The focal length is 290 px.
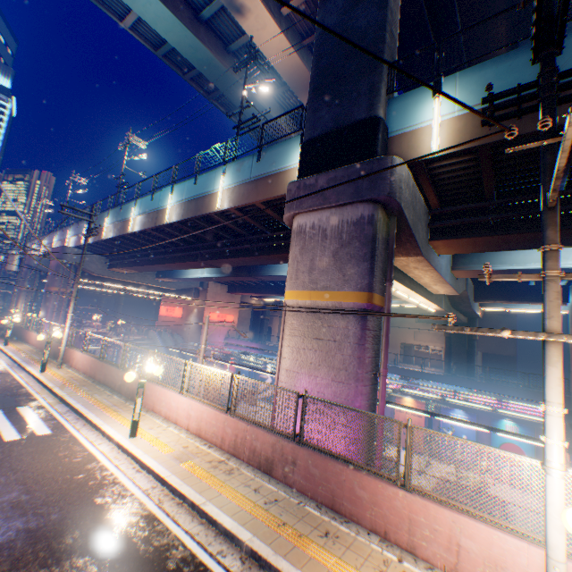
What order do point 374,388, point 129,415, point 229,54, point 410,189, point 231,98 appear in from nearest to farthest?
point 374,388, point 410,189, point 129,415, point 229,54, point 231,98

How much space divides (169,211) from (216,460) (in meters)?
14.7

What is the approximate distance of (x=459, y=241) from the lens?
1112 cm

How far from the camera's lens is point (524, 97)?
495 centimetres

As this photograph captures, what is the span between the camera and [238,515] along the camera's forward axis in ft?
18.9

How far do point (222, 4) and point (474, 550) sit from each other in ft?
91.7

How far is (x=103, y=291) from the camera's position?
6431cm

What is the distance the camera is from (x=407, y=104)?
9.31 m

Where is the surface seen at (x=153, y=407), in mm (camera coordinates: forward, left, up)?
(11086, 5145, -4694)

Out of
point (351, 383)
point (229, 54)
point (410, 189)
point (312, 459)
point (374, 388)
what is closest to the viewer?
point (312, 459)

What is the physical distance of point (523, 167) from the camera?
8789 millimetres

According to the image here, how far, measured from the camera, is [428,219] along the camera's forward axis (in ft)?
37.7

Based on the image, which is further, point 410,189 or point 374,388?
point 410,189

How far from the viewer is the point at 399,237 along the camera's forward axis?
1004cm

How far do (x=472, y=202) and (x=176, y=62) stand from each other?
2648cm

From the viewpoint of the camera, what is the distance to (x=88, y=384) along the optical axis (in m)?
13.8

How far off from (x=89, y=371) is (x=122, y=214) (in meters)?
12.6

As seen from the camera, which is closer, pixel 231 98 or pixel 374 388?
pixel 374 388

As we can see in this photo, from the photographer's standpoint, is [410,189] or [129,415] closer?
[410,189]

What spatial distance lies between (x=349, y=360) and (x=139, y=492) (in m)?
6.02

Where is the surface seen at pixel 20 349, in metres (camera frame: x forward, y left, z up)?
(21.06, 19.58, -4.64)

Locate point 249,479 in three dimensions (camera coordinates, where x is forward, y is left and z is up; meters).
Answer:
(7.12, 0.90, -4.82)

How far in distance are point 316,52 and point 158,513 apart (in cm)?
1553
